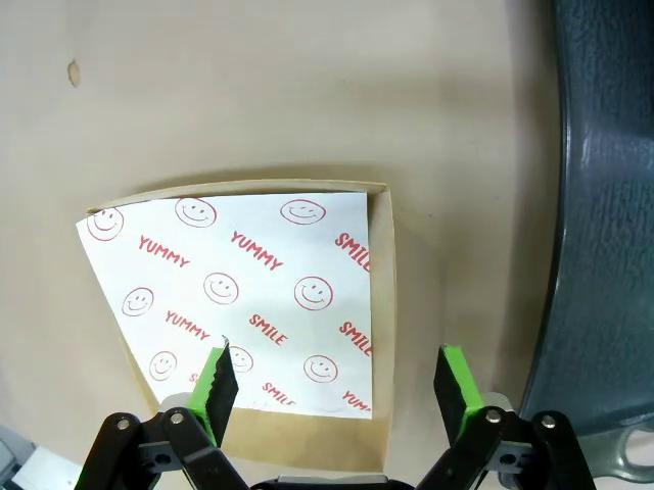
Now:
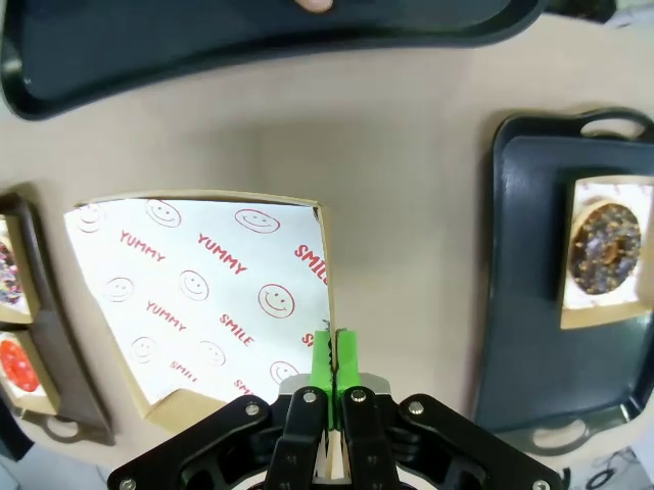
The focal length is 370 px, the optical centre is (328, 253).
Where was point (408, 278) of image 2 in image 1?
[357, 13]
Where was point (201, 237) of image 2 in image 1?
moved
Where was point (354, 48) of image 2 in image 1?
out of view
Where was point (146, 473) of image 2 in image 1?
on the gripper
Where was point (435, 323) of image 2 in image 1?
[435, 132]
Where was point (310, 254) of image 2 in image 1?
moved
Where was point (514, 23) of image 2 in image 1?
out of view
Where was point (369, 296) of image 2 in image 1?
[270, 60]
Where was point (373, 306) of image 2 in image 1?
[279, 85]
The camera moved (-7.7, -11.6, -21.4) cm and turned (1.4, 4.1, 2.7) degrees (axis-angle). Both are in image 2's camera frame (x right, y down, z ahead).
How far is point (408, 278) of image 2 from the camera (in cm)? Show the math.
Match in image 1: (357, 13)
Lens distortion: too large to triangulate
Estimated depth ≈ 34.4 cm
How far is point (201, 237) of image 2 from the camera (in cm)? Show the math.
Match in image 1: it moved, so can't triangulate
Estimated depth ≈ 14.1 cm
